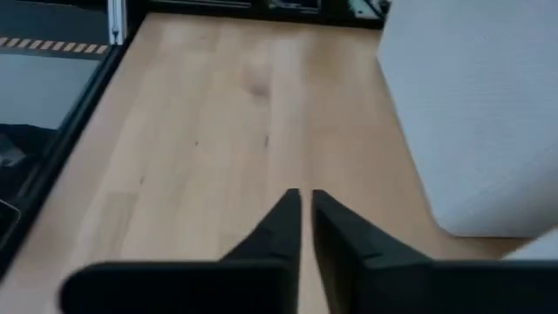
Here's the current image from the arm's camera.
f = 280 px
nearest pick (point column 555, row 114, point column 458, row 198) = point column 555, row 114
point column 234, row 174 camera depth (inches) = 13.2
depth to point column 308, row 58 (inches) = 18.7
range point column 458, row 198 to point column 506, row 36 (inches) = 5.9
point column 359, row 264 depth from viewpoint (inches) = 2.5
farther from viewpoint point column 210, row 153 vs point column 506, row 36 = point column 210, row 153
